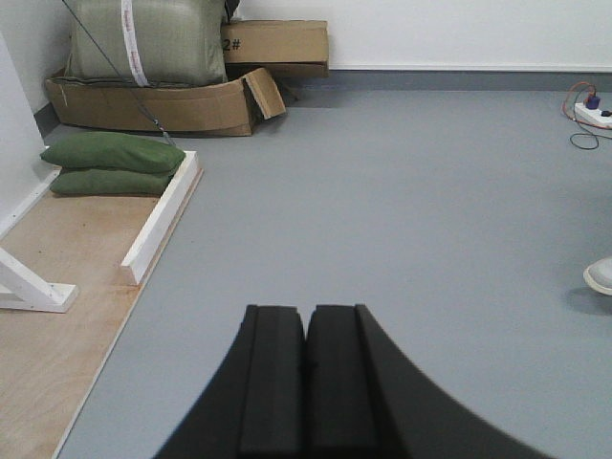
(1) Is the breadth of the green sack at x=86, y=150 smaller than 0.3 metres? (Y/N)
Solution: Y
